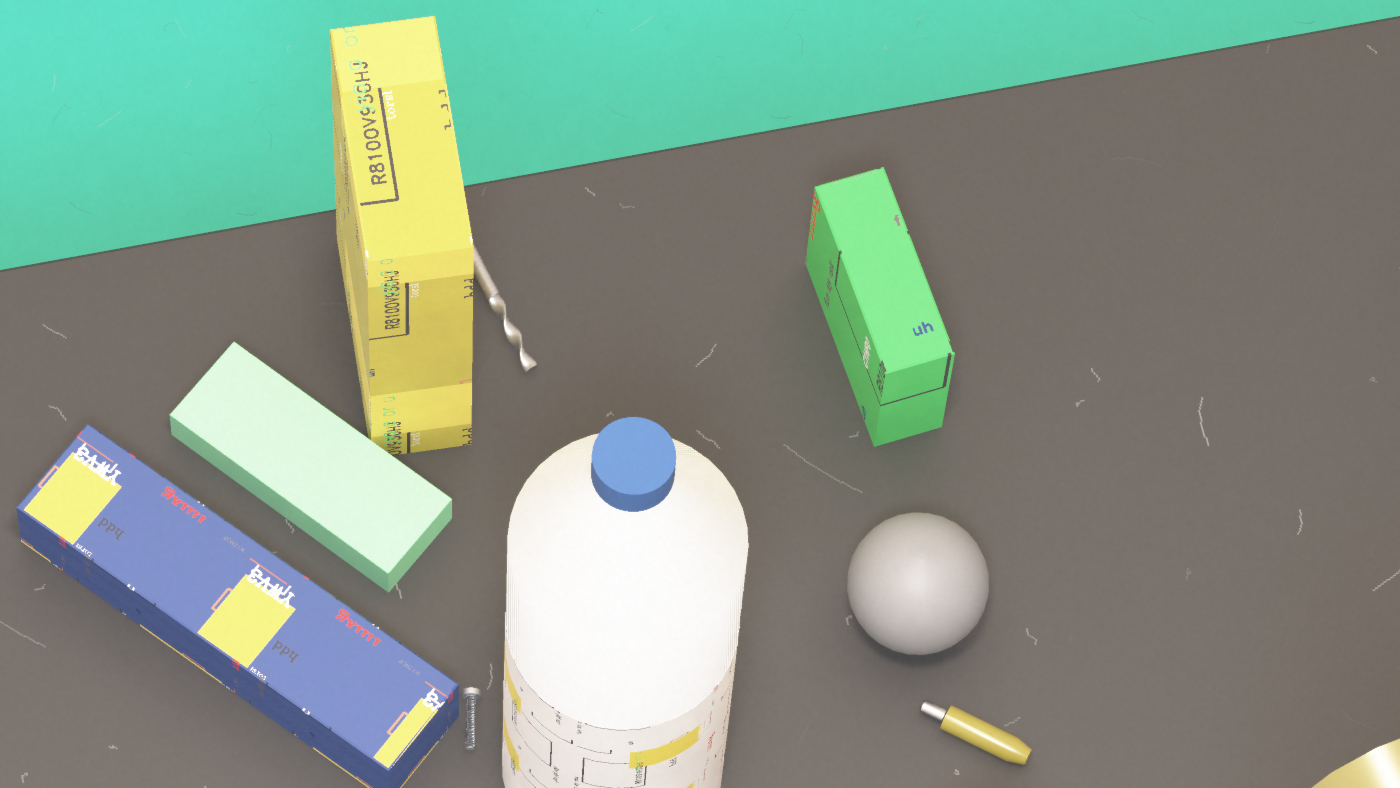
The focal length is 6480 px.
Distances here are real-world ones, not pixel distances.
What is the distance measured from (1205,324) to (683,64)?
2.742 feet

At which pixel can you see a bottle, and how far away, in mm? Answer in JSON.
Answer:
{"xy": [622, 615], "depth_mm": 2338}

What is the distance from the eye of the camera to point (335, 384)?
2.642m

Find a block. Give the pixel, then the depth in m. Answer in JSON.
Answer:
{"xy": [311, 466], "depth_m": 2.604}

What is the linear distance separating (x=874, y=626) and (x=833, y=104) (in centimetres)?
91.7

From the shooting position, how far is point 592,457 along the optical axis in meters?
2.294

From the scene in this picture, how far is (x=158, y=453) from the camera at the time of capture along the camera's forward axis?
8.617ft

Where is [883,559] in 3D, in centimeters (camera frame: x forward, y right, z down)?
(256.3, 7.3, 6.5)

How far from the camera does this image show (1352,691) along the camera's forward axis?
2604 mm

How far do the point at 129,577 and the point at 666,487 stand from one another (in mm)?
344

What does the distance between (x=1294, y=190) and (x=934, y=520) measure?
0.778ft

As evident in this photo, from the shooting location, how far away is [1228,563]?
2.624 meters

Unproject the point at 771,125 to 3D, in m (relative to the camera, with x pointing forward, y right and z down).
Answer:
(3.448, 0.038, -0.143)

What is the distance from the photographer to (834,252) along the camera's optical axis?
2603mm

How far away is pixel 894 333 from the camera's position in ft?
8.459

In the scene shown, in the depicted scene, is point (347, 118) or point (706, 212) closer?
point (347, 118)

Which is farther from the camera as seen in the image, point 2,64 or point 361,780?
point 2,64

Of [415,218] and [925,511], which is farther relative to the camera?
[925,511]

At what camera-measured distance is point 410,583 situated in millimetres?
2608
